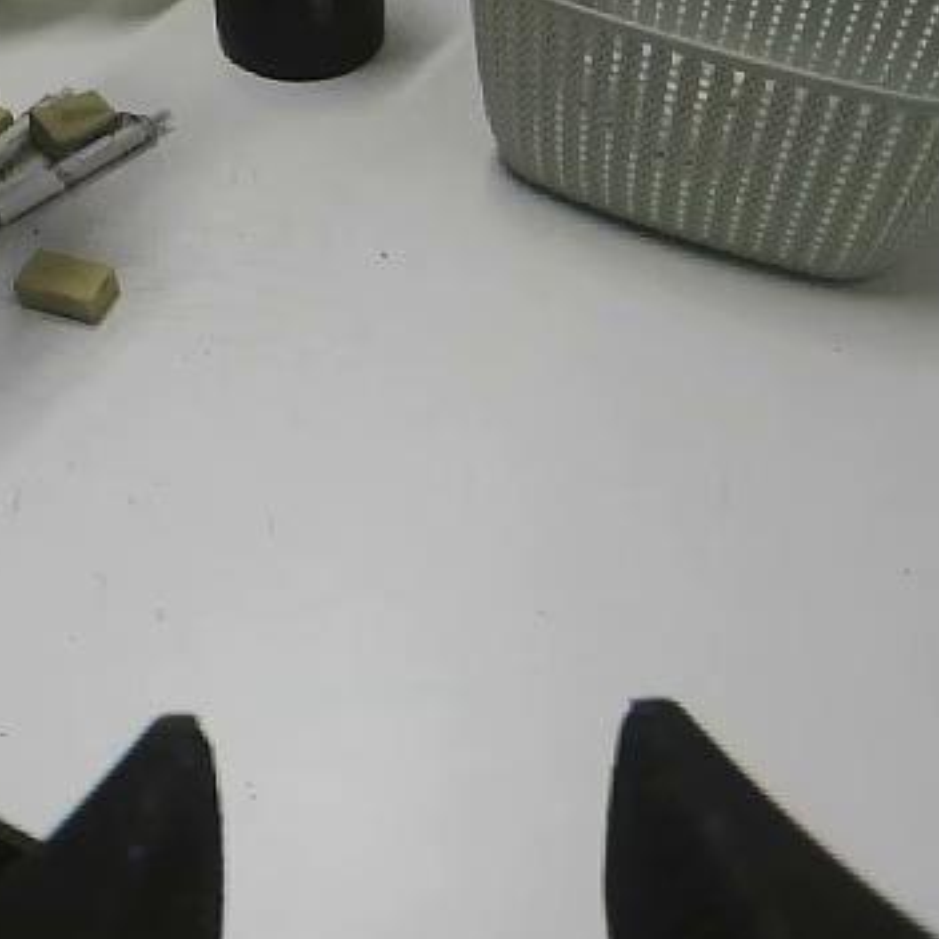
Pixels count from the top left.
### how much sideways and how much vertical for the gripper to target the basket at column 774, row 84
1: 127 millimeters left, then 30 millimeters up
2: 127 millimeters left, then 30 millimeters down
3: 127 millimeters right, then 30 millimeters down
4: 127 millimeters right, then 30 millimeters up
4

